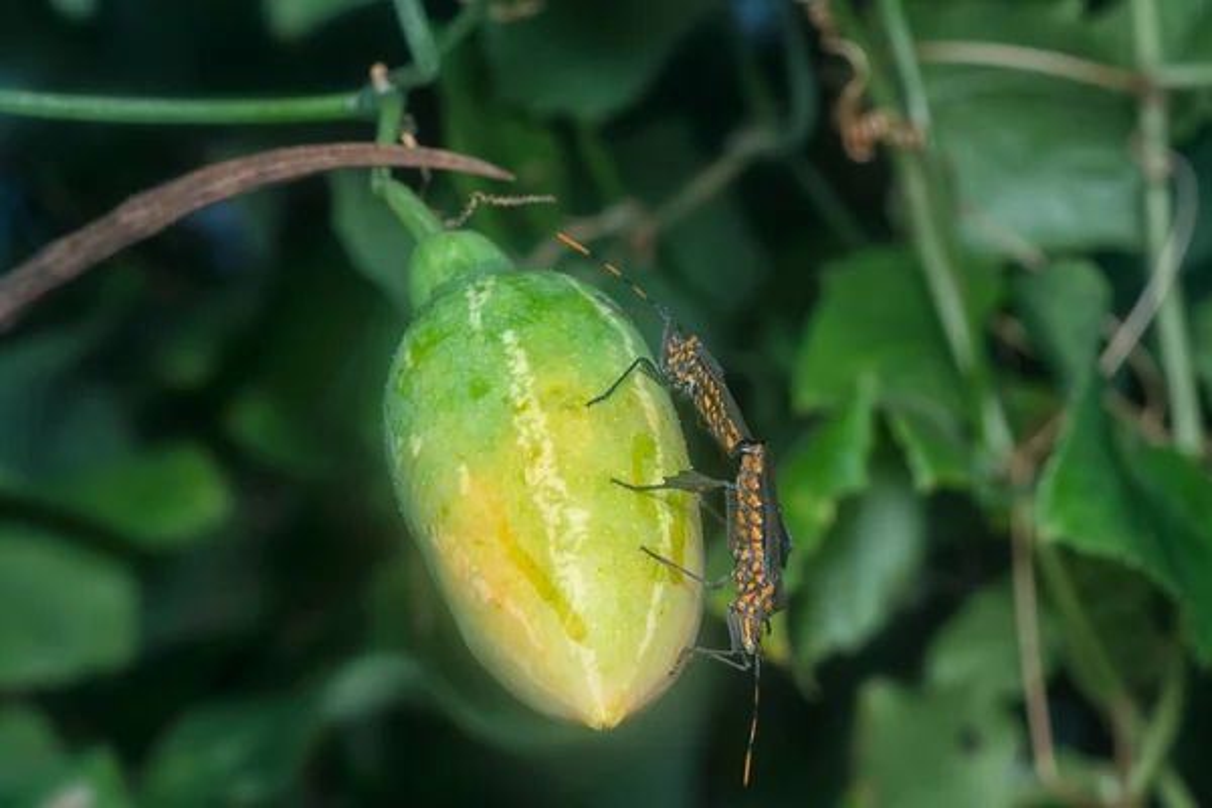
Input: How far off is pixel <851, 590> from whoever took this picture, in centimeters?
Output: 31.8cm
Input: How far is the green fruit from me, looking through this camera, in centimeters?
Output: 21.8cm
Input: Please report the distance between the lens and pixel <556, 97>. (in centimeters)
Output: 32.5cm
